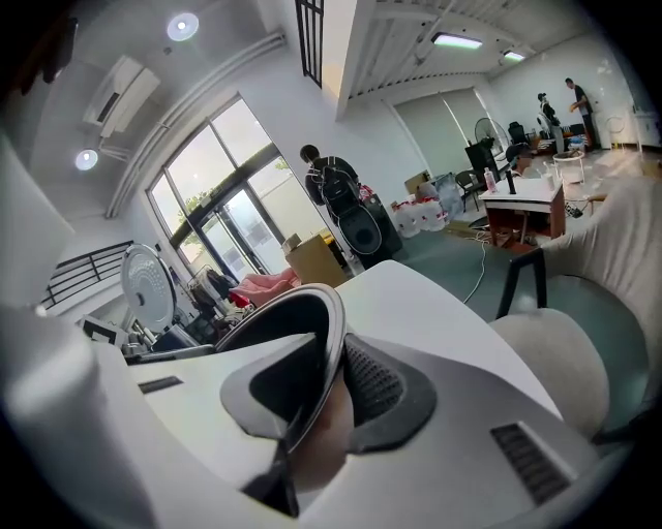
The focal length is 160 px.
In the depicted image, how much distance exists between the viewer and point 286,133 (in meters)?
2.327

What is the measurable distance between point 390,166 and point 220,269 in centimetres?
412.9

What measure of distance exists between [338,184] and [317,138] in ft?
6.035

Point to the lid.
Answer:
(146,290)

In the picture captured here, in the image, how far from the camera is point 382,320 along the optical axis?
0.889 ft

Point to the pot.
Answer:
(280, 315)

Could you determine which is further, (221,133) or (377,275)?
(221,133)

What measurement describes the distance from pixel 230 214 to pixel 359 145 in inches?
114.22

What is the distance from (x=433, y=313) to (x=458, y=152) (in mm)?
4306

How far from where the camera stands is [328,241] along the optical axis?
284.5 centimetres

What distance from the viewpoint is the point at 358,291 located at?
16.09 inches

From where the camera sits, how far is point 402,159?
2534 mm

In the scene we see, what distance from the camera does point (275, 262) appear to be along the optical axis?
10.663 ft

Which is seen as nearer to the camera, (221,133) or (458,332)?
(458,332)

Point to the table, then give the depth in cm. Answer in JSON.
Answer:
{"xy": [434, 311], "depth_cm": 21.7}

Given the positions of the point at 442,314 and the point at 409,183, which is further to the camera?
the point at 409,183

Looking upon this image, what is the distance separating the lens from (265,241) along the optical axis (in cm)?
311.3

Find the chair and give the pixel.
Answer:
(559, 363)

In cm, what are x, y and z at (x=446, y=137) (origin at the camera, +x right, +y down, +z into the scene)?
(250.3, -262.2, 242.5)

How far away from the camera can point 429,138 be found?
243.8 centimetres

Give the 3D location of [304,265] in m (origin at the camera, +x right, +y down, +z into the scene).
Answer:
(-0.324, 0.082, 1.893)
